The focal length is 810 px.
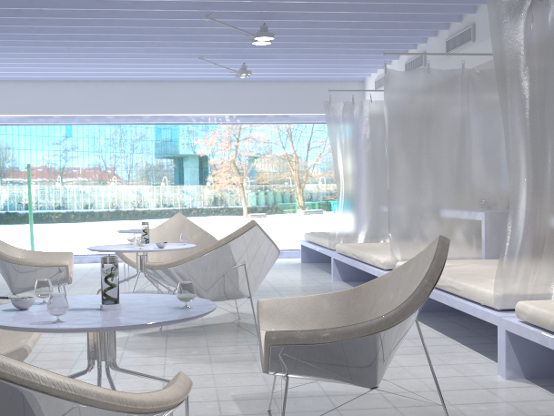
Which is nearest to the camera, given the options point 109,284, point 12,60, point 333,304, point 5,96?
point 109,284

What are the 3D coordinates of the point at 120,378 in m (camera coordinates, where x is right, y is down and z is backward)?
(-0.80, 0.87, -4.09)

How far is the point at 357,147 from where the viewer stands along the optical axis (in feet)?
27.5

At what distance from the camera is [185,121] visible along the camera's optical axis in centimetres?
1108

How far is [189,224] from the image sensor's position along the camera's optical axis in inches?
292

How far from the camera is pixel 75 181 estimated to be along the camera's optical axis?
493 inches

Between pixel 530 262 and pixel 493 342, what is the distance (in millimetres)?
1072

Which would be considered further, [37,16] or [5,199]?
[5,199]

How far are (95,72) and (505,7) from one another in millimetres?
7017

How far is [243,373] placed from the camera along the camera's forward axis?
4.15m

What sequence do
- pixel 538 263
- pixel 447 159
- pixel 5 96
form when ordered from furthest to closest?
pixel 5 96 > pixel 447 159 > pixel 538 263

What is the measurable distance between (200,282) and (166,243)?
759 millimetres

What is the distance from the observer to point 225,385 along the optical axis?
390cm

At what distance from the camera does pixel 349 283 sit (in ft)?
26.7

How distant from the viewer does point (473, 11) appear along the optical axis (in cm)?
704

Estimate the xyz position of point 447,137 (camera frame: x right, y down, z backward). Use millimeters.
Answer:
(1312, -540, -6236)

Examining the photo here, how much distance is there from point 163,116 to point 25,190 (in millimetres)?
2874

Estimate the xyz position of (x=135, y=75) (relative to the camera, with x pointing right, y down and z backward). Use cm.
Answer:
(-183, -172, -1048)

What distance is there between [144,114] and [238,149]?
7.54 feet

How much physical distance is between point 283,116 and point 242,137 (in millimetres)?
1706

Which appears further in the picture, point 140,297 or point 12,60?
point 12,60

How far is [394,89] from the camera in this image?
6.15 m

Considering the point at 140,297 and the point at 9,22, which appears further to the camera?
the point at 9,22
